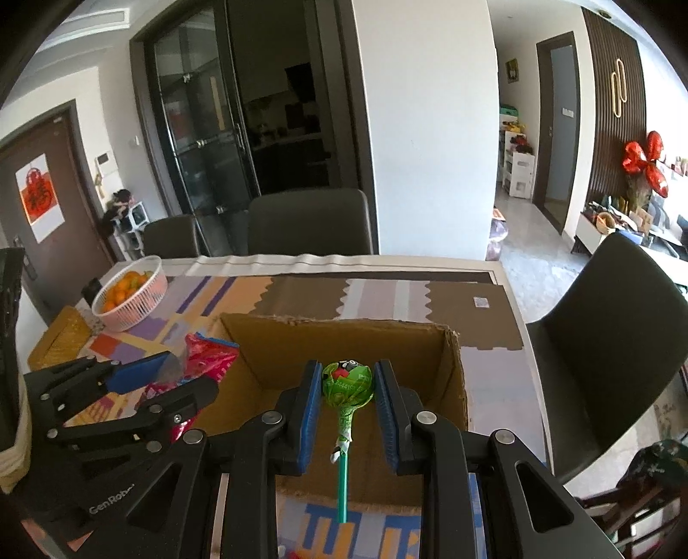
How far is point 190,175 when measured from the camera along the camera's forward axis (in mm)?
1510

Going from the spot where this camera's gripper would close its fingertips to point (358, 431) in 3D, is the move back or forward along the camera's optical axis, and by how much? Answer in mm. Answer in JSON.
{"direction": "forward", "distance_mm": 151}

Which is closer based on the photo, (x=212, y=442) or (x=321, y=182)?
(x=212, y=442)

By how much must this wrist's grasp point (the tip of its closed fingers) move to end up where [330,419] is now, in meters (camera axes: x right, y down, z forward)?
(-0.022, 0.106, 0.154)

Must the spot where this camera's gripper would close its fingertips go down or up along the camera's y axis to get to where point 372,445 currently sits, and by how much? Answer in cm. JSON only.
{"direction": "down", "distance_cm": 13.2}

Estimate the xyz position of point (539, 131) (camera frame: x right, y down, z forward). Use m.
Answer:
(2.197, -1.893, 2.007)

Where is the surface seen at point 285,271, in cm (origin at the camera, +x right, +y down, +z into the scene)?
(-13.9, -5.4, 57.8)

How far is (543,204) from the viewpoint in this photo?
249.7cm

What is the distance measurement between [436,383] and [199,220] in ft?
6.631

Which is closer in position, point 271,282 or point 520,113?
point 271,282

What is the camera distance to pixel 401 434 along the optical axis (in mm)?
72

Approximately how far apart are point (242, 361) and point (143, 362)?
0.541ft

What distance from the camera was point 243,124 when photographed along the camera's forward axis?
120.3cm

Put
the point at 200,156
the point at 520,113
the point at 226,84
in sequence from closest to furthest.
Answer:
the point at 226,84 < the point at 200,156 < the point at 520,113

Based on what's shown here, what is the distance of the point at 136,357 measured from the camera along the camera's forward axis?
0.415 meters

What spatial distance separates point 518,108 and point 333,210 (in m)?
3.717

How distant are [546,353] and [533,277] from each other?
4.326 feet

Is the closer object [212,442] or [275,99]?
[212,442]

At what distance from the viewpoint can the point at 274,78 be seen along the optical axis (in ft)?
8.132

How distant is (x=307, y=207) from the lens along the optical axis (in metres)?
0.687

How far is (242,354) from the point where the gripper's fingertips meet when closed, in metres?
0.206

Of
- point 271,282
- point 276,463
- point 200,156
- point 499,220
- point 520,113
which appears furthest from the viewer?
point 520,113

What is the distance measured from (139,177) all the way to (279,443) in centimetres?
229.1

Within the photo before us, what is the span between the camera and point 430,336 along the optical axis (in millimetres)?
216

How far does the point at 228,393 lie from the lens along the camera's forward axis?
26.4 centimetres

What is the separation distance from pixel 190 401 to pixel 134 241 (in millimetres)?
2299

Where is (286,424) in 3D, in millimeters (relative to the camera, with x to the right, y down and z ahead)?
(-20, 42, 78)
